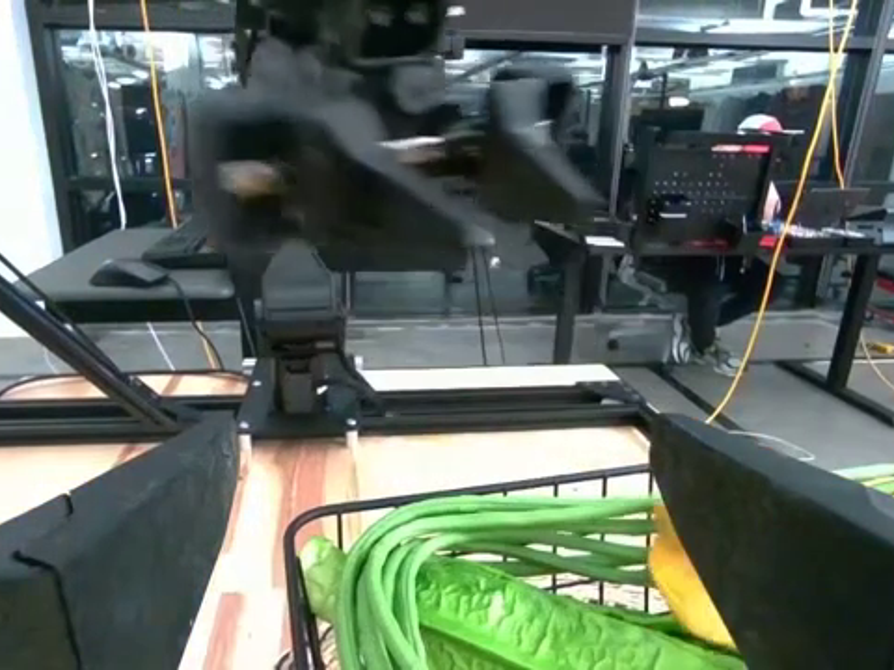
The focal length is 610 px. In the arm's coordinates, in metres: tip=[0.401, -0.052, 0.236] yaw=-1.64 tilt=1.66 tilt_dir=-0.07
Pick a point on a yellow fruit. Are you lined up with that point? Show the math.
Yellow fruit: pixel (673, 574)
Spot straight below the gripper: below the picture
Error right in the picture ≈ 0.106 m
Error up in the picture ≈ 0.110 m
Picture right, in the arm's axes = (cos(yaw), sin(yaw)) = (cos(-1.64), sin(-1.64)) = (-0.069, -0.998)
Picture up, in the arm's axes = (-sin(yaw), cos(yaw)) = (0.998, -0.069)
Move = error right × picture right + error up × picture up = 0.106 × (-0.069, -0.998) + 0.110 × (0.998, -0.069) = (0.102, -0.113) m
New position = tip + move = (0.401, -0.052) + (0.102, -0.113) = (0.503, -0.165) m
Length of the move = √(0.102² + (-0.113)²) = 0.152 m
Lined up (within 0.02 m)? 0.152 ≥ 0.02, so no
